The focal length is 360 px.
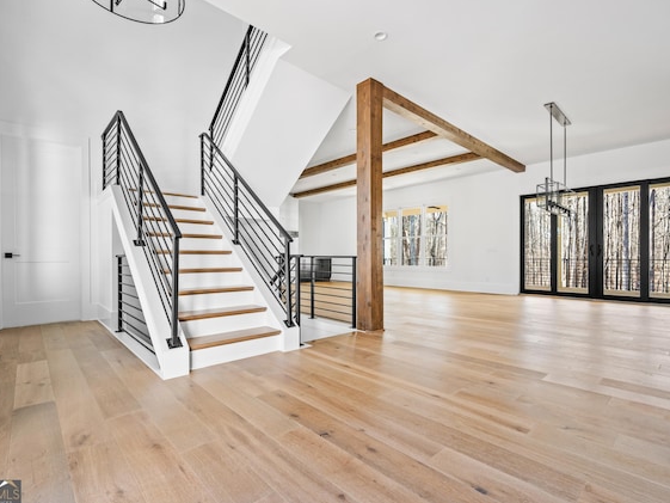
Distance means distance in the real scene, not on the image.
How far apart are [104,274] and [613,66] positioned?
6057 millimetres

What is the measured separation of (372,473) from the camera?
4.46 ft

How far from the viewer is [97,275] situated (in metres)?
4.50

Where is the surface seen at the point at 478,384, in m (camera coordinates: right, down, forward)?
(0.91, 0.85, 2.32)

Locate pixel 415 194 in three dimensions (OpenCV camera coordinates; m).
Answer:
(2.17, -1.56, 9.85)

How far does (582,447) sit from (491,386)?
717 millimetres

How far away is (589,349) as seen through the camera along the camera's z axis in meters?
3.22

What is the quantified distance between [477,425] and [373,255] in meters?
2.22

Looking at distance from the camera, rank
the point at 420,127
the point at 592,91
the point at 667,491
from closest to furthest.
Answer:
1. the point at 667,491
2. the point at 592,91
3. the point at 420,127

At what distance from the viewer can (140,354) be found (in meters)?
2.83

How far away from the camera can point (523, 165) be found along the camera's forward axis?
763 cm

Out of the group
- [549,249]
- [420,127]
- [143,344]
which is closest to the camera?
[143,344]

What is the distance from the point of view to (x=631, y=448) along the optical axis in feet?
5.14

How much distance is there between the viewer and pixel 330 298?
6959 mm

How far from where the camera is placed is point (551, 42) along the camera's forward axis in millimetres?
3269

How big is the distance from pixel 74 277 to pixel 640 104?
743 cm

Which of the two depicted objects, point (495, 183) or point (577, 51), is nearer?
point (577, 51)

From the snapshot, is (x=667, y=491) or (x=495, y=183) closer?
(x=667, y=491)

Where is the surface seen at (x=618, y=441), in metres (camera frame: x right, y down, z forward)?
(1.25, 0.84, 1.62)

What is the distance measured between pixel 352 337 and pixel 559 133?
4765 mm

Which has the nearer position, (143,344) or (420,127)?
(143,344)

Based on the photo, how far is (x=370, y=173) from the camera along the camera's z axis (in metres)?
3.82

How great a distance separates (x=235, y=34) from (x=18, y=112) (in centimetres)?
365
